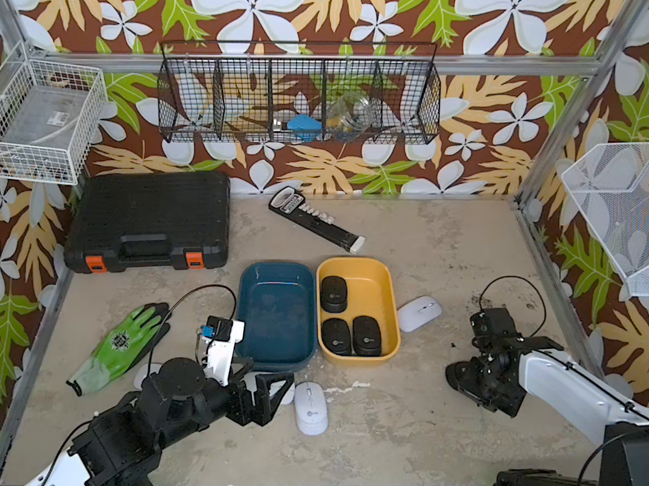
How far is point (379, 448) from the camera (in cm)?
83.4
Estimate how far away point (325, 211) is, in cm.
118.4
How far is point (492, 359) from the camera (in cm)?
66.6
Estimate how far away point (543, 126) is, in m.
1.09
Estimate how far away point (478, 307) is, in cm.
102.0
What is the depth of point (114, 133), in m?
1.10
